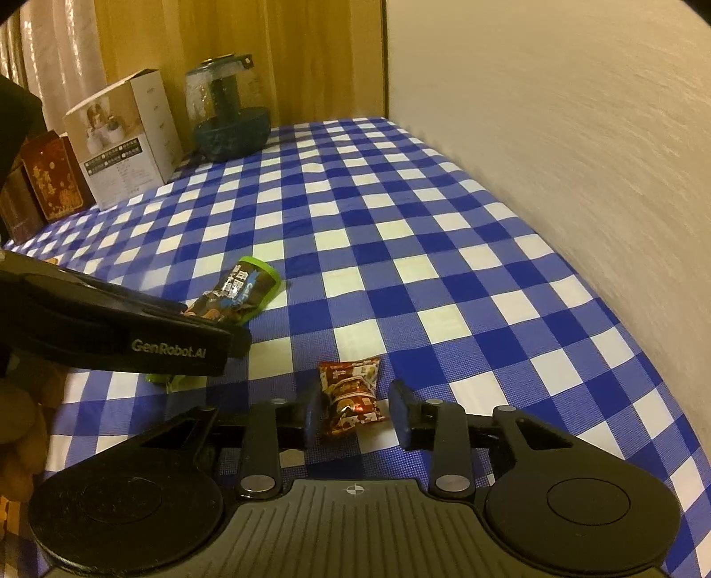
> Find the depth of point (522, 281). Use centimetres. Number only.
22.7
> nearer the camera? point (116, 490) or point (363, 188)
point (116, 490)
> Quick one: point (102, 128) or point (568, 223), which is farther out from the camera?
point (102, 128)
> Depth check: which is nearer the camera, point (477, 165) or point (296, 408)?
point (296, 408)
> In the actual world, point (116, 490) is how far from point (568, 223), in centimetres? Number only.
31.3
